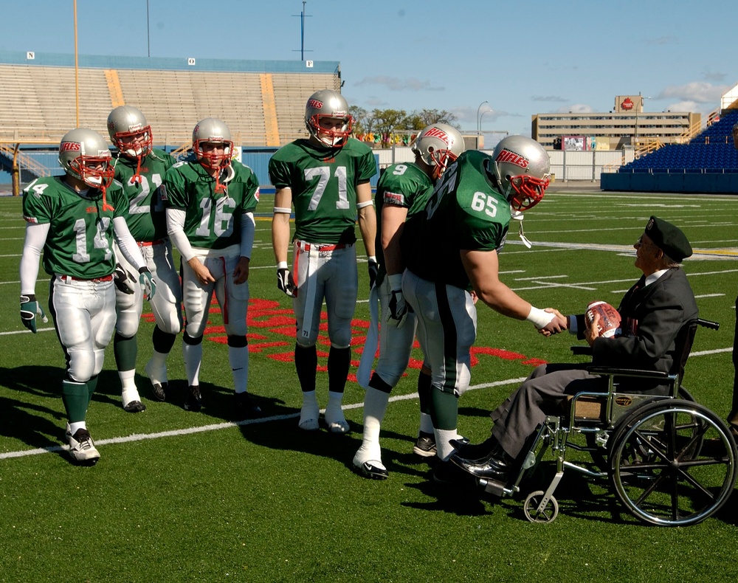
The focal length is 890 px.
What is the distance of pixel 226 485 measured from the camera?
14.9 ft

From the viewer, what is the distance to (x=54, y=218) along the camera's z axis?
4980 millimetres

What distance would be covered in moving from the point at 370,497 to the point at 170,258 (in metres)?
2.76

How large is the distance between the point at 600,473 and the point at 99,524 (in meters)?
2.29

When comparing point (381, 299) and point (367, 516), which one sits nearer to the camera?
point (367, 516)

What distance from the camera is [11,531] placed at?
3969 mm

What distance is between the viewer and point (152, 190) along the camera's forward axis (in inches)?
248

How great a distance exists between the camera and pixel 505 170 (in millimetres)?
4023

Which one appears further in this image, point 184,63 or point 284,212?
point 184,63

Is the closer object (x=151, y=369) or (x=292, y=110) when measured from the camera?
(x=151, y=369)

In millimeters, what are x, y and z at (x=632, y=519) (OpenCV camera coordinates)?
(1230, 1064, 4145)

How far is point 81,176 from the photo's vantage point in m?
5.00

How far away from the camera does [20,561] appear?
3.66 meters

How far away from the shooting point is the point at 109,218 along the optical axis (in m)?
5.22

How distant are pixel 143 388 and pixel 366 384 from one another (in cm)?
225

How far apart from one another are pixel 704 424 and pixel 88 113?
163 ft

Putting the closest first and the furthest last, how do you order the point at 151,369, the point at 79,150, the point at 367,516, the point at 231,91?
the point at 367,516, the point at 79,150, the point at 151,369, the point at 231,91

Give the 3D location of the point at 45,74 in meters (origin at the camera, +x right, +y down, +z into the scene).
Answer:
(-18.54, -12.45, 50.78)

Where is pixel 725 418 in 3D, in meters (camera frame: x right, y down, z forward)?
(2.22, 0.79, 5.50)

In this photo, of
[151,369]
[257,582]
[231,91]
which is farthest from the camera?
[231,91]

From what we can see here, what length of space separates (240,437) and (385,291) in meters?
1.26

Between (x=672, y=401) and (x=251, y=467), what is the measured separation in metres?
2.23

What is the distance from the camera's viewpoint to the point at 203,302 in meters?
6.08
